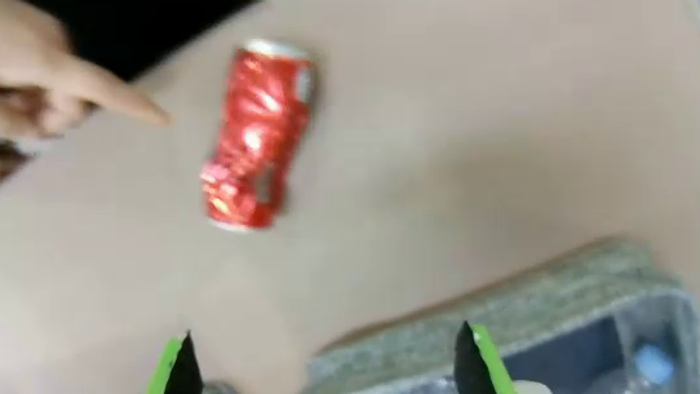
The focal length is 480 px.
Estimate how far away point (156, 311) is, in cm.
41.8
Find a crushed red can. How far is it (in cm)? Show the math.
Location: (269, 96)
Edges: (232, 228), (283, 44)
Apparent size = sqrt((283 - 232)^2 + (228 - 44)^2) = 191 px
True size: about 12.6 cm
Depth = focal length * true size / apparent size = 480 * 12.6 / 191 = 31.7 cm
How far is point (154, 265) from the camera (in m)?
0.407
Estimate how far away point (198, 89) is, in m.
0.358
